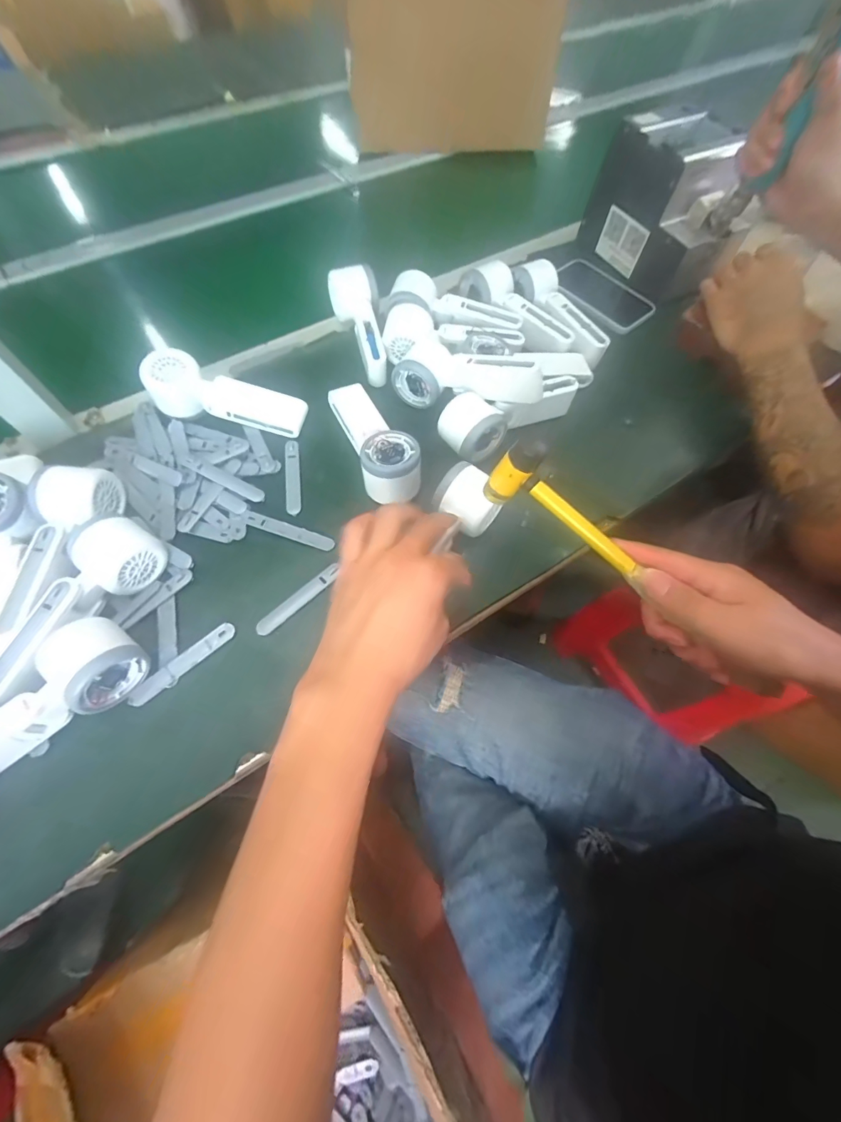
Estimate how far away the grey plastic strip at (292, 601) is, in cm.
40.4
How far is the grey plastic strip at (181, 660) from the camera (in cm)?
36.8
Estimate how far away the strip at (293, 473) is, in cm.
46.1
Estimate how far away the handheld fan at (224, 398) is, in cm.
47.8
